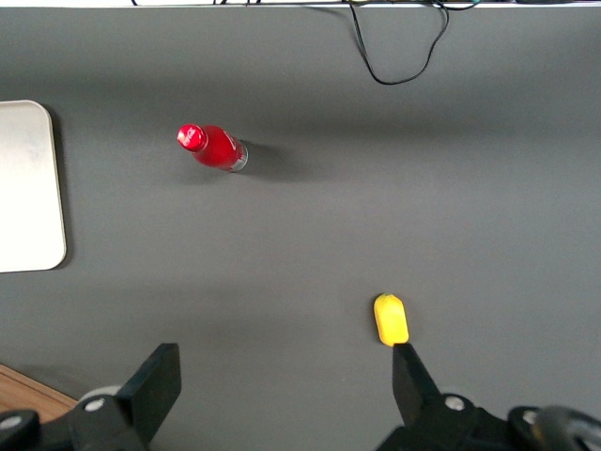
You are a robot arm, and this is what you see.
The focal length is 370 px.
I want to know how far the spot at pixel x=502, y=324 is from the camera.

62.3 cm, roughly.

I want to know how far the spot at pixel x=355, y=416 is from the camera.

64.2 cm, roughly.

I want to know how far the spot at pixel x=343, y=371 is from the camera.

63.3 cm, roughly.

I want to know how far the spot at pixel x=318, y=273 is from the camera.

61.6 cm, roughly.

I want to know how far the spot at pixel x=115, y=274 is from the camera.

62.0 cm, roughly.

